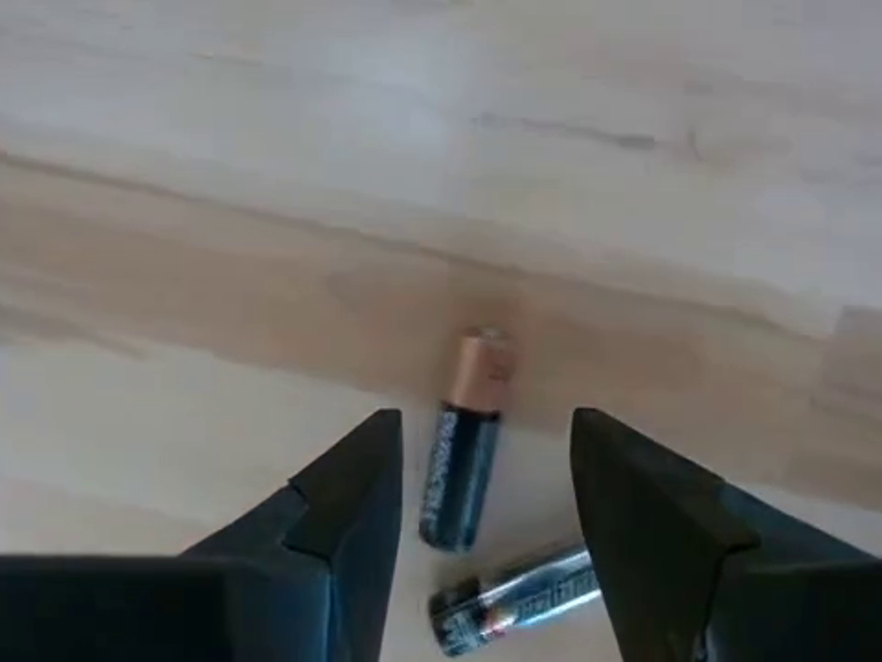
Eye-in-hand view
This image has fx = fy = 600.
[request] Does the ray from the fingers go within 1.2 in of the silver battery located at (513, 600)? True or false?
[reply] false
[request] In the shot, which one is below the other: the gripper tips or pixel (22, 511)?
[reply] pixel (22, 511)
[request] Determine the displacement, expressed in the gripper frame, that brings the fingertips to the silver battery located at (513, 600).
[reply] 0.4 in right; 1.8 in down; 0.4 in forward
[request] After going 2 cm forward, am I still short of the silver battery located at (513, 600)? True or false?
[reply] false
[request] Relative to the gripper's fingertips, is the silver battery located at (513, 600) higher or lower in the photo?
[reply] lower
